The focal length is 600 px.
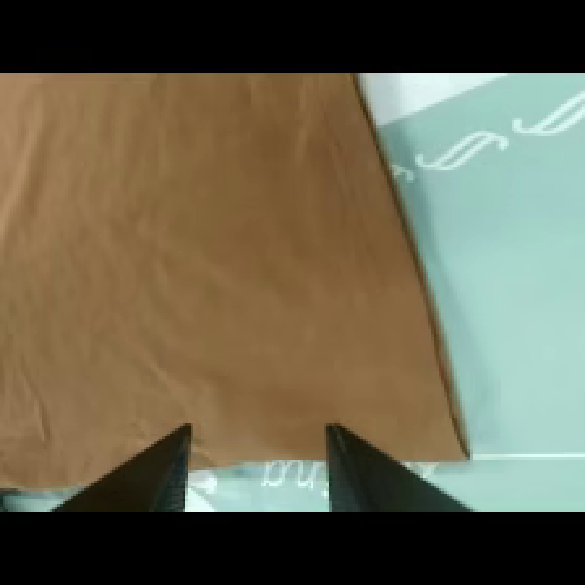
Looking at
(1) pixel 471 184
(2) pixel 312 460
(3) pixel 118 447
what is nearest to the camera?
(1) pixel 471 184

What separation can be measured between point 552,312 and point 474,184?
2.11 inches

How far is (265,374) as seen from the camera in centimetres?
30.3

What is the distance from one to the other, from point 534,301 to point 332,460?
0.097 m

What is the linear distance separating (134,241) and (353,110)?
0.494 feet

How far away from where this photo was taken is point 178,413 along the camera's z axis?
35.0 centimetres

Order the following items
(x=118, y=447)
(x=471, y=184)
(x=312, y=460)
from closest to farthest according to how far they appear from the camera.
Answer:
(x=471, y=184) → (x=312, y=460) → (x=118, y=447)

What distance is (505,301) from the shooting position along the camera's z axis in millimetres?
222

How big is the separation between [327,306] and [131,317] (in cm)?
13.6

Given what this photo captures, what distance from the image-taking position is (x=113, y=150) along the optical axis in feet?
1.081

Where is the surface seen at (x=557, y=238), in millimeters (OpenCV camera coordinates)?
(104, -29, 205)

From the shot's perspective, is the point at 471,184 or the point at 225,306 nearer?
the point at 471,184

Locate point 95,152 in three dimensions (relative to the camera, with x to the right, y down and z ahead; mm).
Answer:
(-90, -98, 339)

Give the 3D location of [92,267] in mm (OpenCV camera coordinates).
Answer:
(-99, -35, 366)

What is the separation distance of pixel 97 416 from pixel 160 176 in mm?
174

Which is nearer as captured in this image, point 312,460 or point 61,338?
point 312,460

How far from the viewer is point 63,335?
40.1 centimetres

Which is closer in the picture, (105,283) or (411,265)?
(411,265)

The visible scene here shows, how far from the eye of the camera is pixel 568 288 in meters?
0.207

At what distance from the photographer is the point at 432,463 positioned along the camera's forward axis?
254 mm

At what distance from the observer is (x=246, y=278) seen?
0.294 metres

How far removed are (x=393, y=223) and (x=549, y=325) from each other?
2.74 inches

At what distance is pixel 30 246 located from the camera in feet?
1.311
